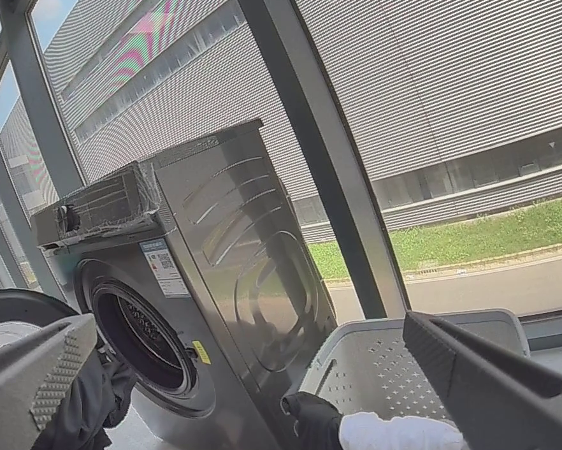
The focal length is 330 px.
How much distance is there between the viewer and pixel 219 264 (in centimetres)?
54.4

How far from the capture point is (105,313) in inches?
27.67

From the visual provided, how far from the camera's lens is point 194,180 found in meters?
0.519

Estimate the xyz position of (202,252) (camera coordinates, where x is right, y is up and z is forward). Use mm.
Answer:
(-122, -46, 519)

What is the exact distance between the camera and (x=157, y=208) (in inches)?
18.35

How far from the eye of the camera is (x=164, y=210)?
474 mm

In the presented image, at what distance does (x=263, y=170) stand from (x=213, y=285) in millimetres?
255

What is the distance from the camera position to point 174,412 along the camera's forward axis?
0.727 metres

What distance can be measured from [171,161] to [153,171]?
0.119ft

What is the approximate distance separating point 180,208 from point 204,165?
3.56 inches

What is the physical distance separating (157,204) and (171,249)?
0.070 meters

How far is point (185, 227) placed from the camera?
0.498m

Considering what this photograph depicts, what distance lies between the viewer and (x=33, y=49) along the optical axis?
1.365 meters

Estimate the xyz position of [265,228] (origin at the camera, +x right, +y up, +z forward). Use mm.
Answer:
(-30, -8, 643)

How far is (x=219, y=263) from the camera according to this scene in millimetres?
543

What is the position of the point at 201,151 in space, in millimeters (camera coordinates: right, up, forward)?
(-135, 121, 537)
